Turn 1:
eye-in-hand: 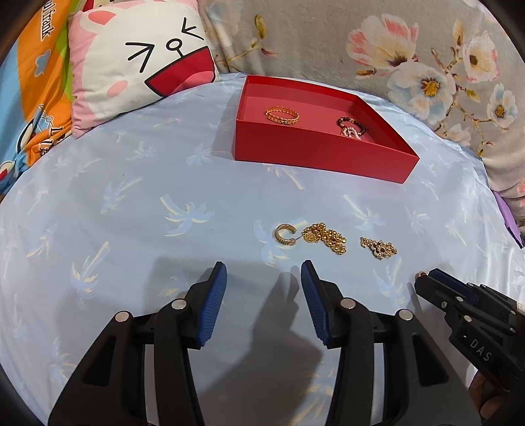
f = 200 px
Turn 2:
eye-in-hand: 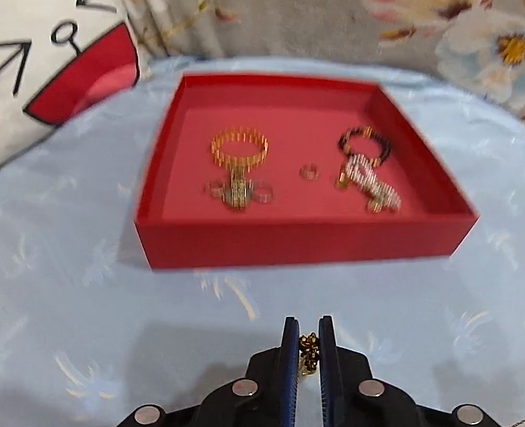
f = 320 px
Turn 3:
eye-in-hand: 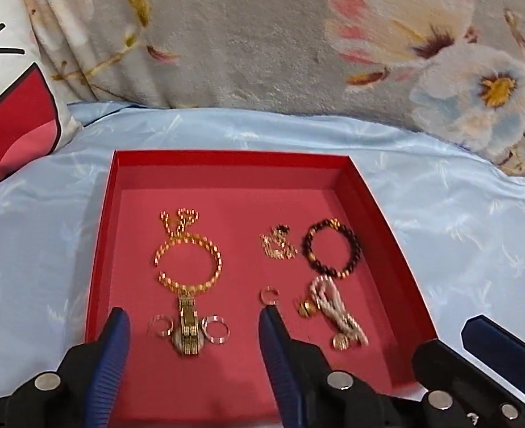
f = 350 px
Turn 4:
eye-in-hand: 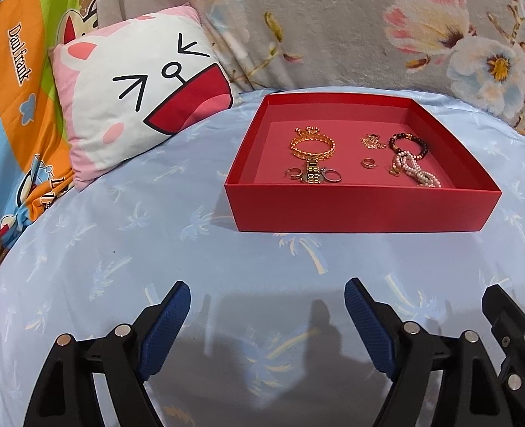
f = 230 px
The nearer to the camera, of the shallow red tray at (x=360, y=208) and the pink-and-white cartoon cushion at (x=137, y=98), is the shallow red tray.
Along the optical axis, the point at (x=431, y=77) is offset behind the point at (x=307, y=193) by 15 centimeters.
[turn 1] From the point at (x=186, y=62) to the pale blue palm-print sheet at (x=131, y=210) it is 36 centimeters.
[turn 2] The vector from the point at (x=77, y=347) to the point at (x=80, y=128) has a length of 28 centimeters.
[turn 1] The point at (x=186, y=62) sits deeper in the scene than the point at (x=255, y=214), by 15 centimeters.
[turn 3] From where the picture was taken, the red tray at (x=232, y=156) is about 34 centimeters away.
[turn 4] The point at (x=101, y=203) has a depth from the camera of 27 centimeters.
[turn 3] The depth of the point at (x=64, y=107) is 37 centimeters.
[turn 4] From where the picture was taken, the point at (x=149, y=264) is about 18 centimeters away.
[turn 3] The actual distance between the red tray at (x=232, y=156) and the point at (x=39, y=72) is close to 25 centimeters.
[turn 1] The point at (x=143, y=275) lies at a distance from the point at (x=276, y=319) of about 9 centimeters.
